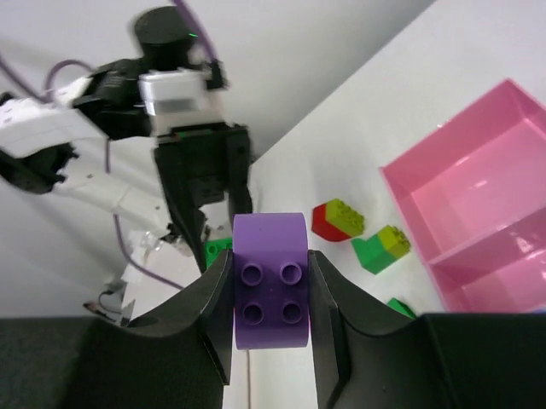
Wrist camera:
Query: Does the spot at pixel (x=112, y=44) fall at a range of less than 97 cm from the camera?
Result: yes
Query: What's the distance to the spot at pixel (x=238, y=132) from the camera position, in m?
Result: 0.284 m
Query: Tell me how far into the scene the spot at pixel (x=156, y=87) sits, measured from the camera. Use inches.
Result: 8.8 in
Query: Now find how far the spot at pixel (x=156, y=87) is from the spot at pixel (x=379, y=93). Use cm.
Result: 49.7 cm
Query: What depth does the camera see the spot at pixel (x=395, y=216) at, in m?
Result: 0.468 m
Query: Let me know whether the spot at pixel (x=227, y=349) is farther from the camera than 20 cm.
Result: no
